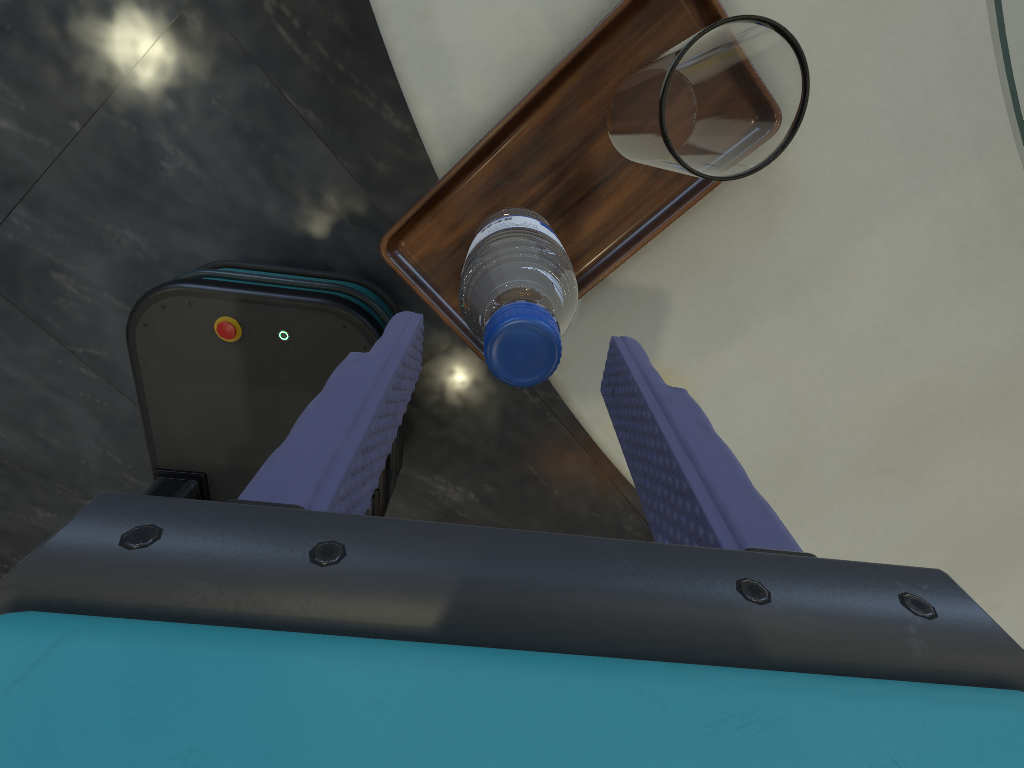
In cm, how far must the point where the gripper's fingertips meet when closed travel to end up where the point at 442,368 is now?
108.0

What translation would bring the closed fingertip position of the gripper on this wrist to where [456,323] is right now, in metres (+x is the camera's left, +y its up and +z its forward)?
(0.045, 0.036, 0.209)

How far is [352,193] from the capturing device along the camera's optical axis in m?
1.104

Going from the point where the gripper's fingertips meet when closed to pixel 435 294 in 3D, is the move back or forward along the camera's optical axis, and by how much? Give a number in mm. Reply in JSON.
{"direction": "forward", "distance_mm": 204}

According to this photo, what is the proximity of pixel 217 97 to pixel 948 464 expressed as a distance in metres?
1.286

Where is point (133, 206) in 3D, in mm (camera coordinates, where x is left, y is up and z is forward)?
(798, 374, 1111)

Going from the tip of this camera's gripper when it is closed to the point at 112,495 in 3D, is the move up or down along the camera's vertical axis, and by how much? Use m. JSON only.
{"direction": "down", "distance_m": 0.028}

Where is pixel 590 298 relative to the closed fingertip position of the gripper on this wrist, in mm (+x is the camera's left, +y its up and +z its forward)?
(-62, 57, 217)

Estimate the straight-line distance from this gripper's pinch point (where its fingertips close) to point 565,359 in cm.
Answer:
24.3

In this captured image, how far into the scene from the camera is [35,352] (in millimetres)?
1246

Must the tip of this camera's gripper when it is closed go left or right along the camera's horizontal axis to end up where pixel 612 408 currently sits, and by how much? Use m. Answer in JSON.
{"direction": "right", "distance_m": 0.035}

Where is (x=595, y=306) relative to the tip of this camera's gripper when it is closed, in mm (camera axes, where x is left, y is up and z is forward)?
(-67, 51, 219)

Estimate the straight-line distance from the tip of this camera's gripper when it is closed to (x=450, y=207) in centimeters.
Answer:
22.0

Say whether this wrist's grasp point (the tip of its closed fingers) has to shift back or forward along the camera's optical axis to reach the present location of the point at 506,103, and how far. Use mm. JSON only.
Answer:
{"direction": "forward", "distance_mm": 157}

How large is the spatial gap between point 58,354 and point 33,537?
61.2cm

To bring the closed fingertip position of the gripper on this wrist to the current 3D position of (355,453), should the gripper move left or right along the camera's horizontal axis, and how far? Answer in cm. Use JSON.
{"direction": "left", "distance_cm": 3.4}

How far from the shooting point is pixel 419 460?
4.542 ft

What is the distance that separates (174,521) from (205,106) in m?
1.245

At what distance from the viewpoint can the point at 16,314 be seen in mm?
1207

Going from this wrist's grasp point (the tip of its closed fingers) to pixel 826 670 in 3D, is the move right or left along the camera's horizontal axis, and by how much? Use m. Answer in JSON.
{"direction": "right", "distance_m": 0.038}
